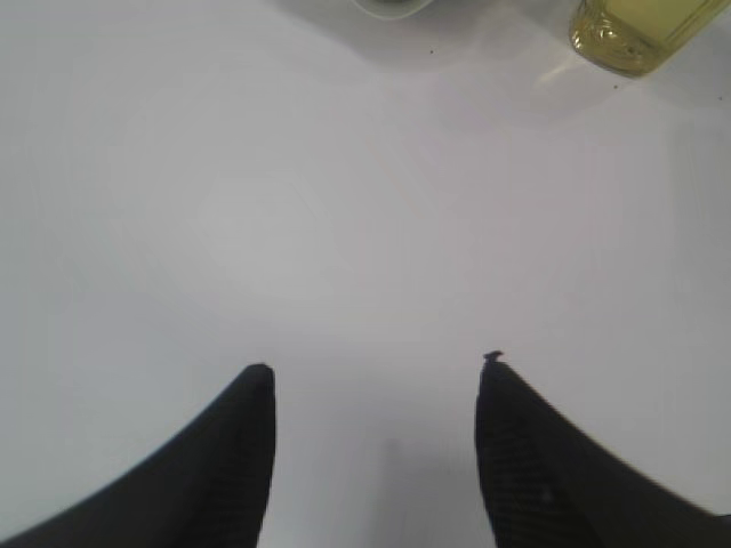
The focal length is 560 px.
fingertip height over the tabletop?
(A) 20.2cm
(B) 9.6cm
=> A
